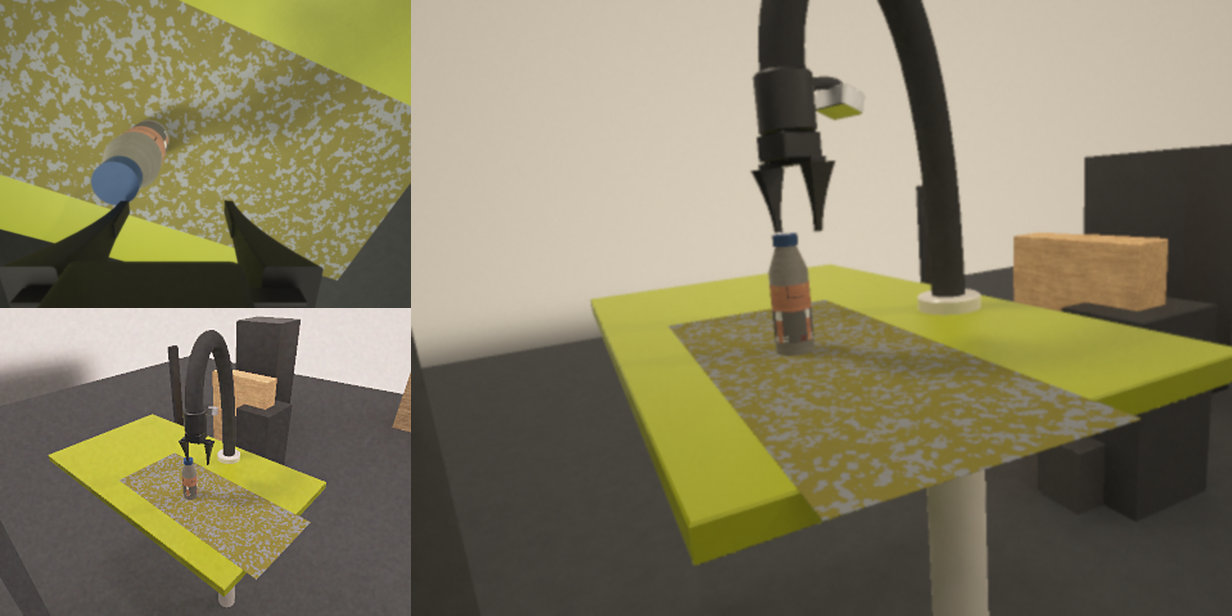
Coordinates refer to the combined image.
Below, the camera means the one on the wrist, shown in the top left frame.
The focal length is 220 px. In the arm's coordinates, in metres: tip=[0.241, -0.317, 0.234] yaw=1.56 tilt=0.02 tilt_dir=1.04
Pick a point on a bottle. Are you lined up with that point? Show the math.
Bottle: pixel (130, 162)
Spot straight below the gripper: (181, 149)
Gap right in the picture ≈ -0.029 m
Gap up in the picture ≈ 0.027 m (measured in the arm's xy plane; from this camera angle, the point appears below the landing spot)
Picture right, in the arm's axes = (cos(yaw), sin(yaw)) = (cos(1.56), sin(1.56)) = (0.011, 1.000)
Picture up, in the arm's axes = (-sin(yaw), cos(yaw)) = (-1.000, 0.011)
Move = gap right * picture right + gap up * picture up = -0.029 * (0.011, 1.000) + 0.027 * (-1.000, 0.011) = (-0.027, -0.029) m
New position = tip + move = (0.241, -0.317) + (-0.027, -0.029) = (0.214, -0.346) m
Distance to move = sqrt((-0.027)^2 + (-0.029)^2) = 0.040 m
Lined up (within 0.02 m)? 0.040 >= 0.02, so no
